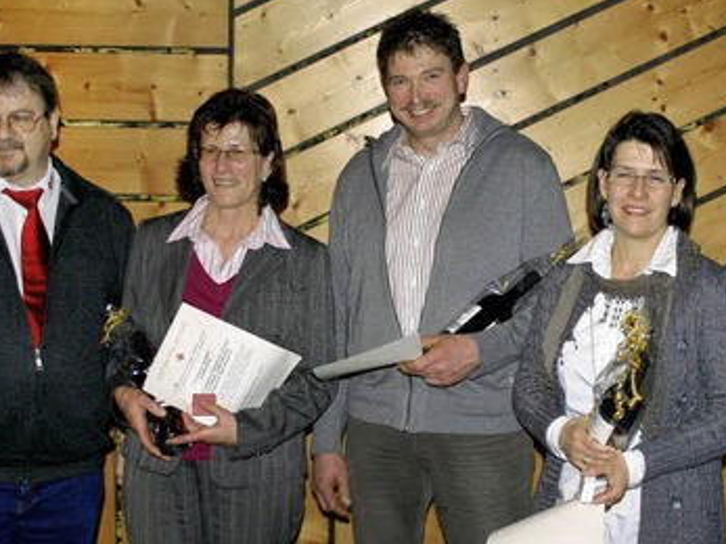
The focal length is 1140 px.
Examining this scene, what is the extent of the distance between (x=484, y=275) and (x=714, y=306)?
627 millimetres

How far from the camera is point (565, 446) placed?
233 cm

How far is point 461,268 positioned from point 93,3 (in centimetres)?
143

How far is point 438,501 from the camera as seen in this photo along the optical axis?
9.22 feet

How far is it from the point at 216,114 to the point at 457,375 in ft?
2.74

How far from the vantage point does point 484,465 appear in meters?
2.74

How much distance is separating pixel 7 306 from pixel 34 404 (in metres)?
0.23

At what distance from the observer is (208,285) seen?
106 inches

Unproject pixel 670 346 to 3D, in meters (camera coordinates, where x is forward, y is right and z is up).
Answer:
(2.32, 0.64, -0.15)

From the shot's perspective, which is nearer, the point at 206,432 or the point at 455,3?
the point at 206,432

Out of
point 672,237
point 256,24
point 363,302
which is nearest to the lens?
point 672,237

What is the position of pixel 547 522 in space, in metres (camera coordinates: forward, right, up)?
(2.27, 0.37, -0.50)

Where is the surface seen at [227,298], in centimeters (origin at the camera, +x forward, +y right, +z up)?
(266, -31, -6)

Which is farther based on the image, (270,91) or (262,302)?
(270,91)

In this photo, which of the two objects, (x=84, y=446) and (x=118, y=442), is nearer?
(x=84, y=446)

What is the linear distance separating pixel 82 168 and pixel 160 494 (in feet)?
3.94

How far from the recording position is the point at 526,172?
2.78 m

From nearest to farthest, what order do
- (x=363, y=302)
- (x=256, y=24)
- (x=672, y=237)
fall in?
1. (x=672, y=237)
2. (x=363, y=302)
3. (x=256, y=24)

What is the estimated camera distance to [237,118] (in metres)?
2.72

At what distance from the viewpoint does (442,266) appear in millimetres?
2767

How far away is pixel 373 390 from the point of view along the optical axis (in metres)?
2.82

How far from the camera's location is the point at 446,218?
2777 millimetres

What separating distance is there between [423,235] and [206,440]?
71 centimetres
